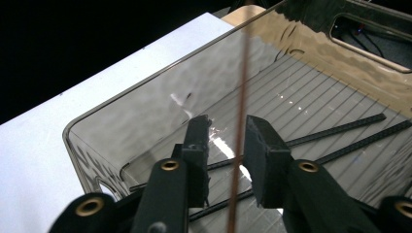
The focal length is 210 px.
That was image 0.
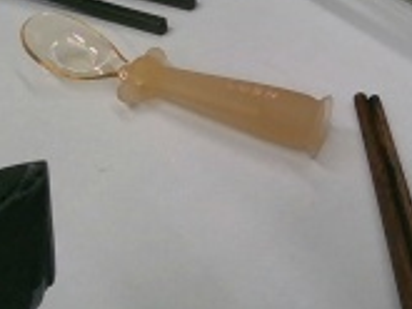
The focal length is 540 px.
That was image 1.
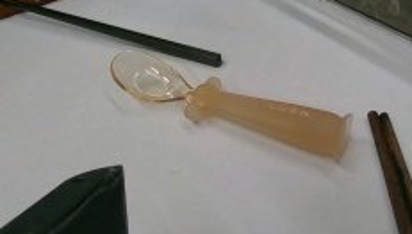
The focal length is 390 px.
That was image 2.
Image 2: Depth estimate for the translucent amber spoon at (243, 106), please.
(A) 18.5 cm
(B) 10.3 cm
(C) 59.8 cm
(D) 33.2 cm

A

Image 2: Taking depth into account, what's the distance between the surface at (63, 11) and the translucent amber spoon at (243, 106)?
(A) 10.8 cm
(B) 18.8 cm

B

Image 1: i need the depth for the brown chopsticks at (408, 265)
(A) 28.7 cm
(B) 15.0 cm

B

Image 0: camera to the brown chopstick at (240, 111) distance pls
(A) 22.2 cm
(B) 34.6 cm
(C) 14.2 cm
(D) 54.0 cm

A

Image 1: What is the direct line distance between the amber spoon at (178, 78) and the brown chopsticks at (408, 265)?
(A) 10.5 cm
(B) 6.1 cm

A

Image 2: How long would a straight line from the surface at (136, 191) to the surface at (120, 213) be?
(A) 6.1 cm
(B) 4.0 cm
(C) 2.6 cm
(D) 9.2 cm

D

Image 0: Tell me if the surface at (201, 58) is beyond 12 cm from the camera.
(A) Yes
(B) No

A

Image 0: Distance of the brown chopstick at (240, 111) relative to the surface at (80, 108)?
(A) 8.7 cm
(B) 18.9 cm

B

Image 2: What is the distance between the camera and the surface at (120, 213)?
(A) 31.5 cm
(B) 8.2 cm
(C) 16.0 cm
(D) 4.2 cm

B

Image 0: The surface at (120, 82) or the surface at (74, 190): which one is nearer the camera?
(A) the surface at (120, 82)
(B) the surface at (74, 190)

B

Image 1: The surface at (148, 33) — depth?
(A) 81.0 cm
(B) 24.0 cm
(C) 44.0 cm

B

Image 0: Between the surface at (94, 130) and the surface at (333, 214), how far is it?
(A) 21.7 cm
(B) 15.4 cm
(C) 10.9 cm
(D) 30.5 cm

B

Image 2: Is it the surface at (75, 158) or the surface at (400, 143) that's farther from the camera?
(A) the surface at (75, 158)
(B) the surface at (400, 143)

A

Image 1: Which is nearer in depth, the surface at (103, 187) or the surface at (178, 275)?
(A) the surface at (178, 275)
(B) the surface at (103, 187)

A

